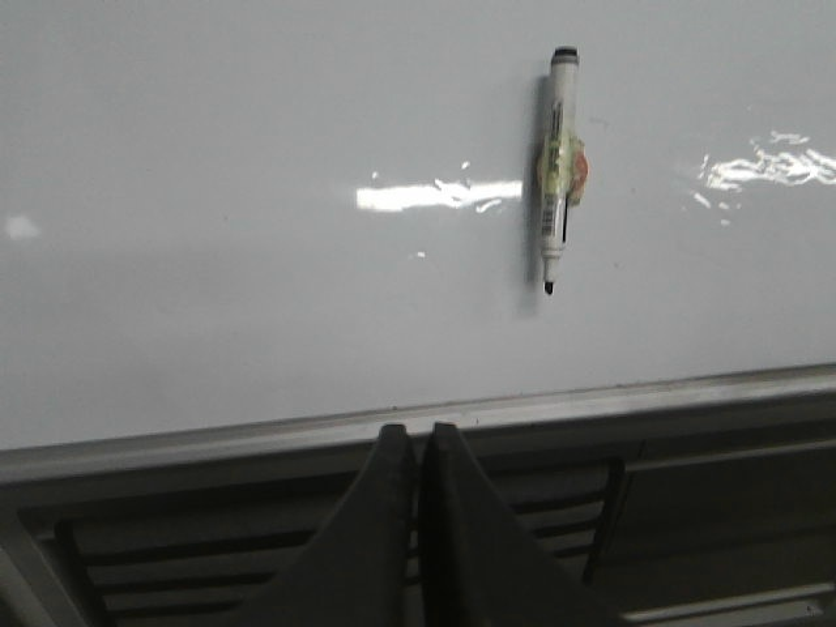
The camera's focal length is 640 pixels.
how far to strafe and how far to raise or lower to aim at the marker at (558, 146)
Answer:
8.0 cm right / 2.1 cm up
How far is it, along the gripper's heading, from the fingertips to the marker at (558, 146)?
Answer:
25.6 cm
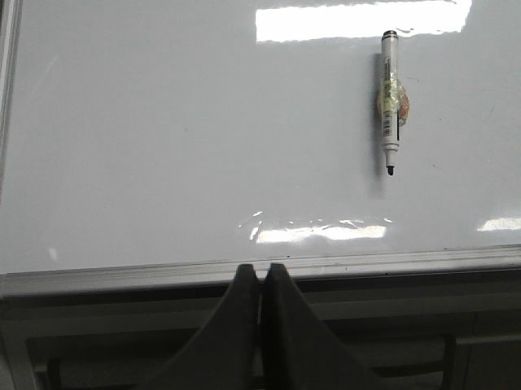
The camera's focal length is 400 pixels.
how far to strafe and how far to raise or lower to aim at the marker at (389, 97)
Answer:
11.7 cm right / 1.4 cm up
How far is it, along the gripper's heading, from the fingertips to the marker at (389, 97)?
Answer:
25.9 cm
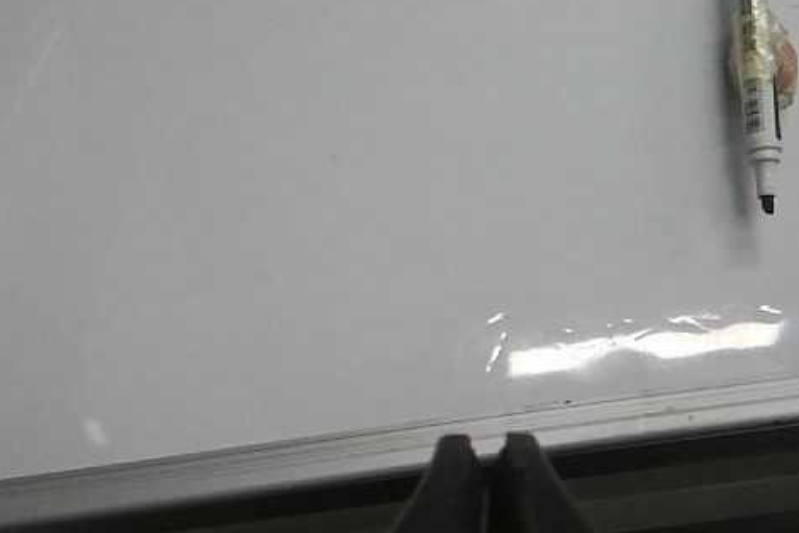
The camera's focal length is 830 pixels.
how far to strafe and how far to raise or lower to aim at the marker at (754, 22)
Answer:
11.7 cm right / 4.0 cm up
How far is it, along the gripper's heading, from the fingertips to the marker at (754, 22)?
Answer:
26.6 cm
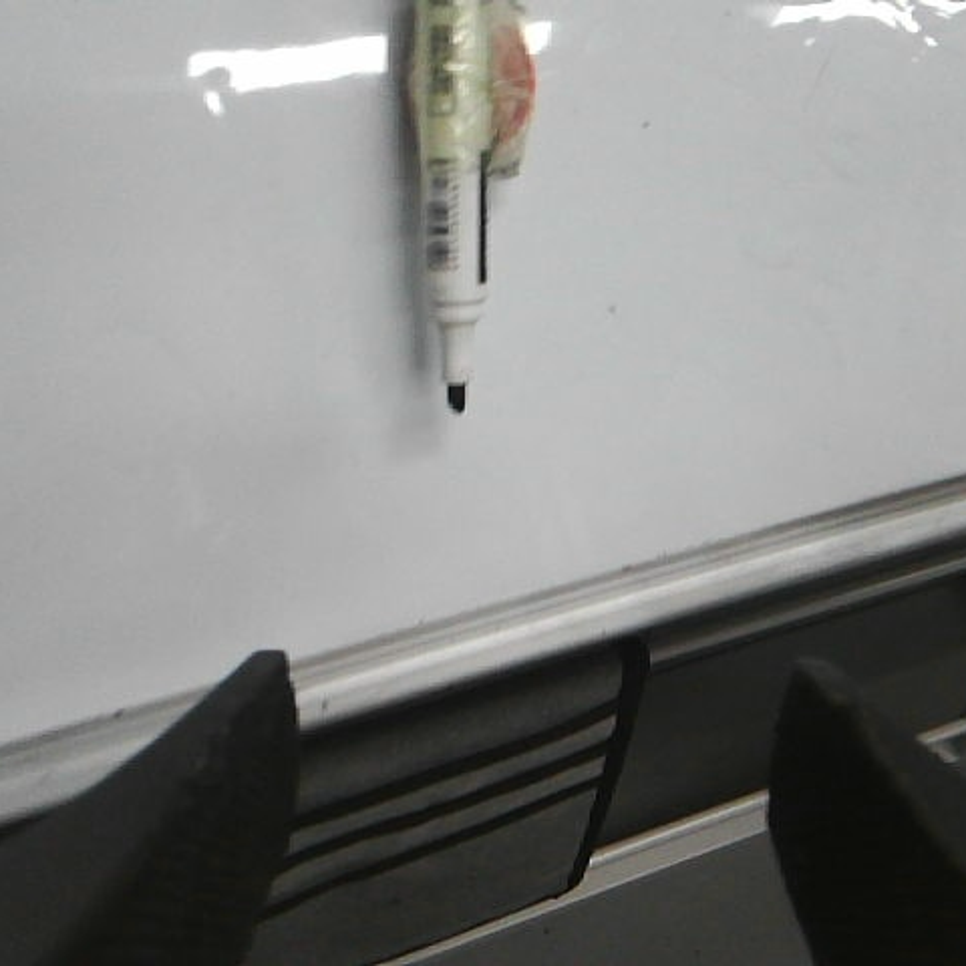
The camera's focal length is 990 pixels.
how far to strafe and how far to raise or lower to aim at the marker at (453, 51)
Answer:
1.6 cm left / 7.5 cm up
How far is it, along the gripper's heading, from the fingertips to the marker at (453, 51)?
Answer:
12.5 cm
